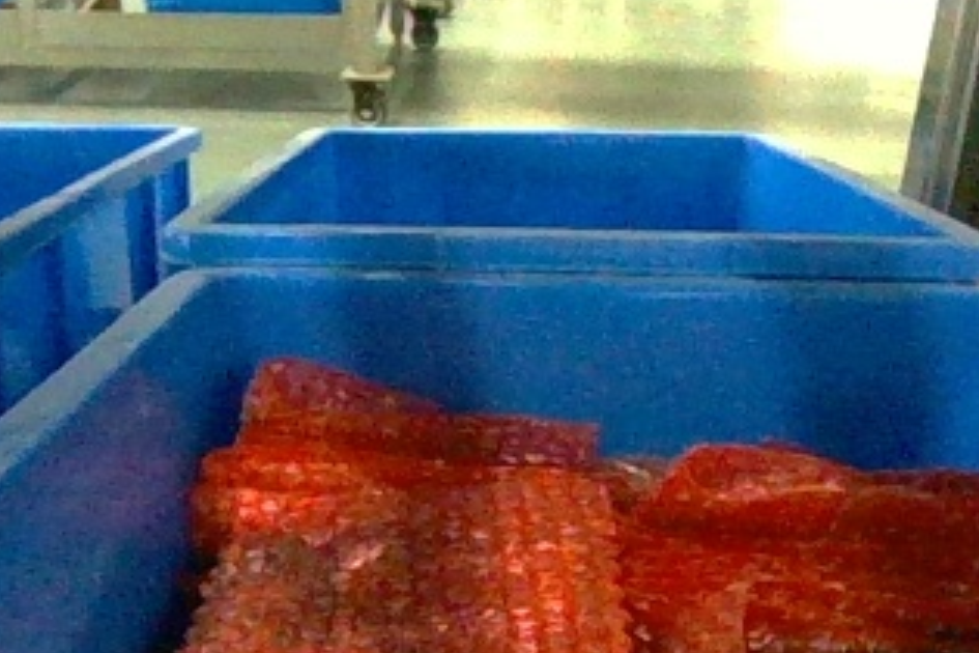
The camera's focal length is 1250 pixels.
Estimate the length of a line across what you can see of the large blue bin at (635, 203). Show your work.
Actual span ≈ 34.8 cm
Endpoints: (222, 195), (928, 209)
Apparent span = √((928 − 222)² + (209 − 195)²) = 706 px
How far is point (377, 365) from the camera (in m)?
0.514
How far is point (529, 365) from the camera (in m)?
0.514
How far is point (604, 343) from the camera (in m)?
0.510
